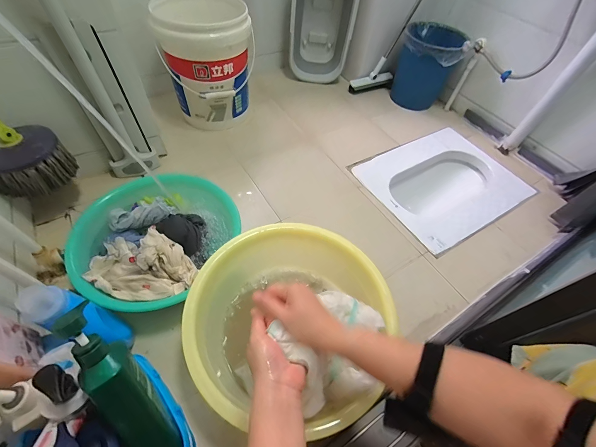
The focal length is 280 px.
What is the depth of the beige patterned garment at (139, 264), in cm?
63.2
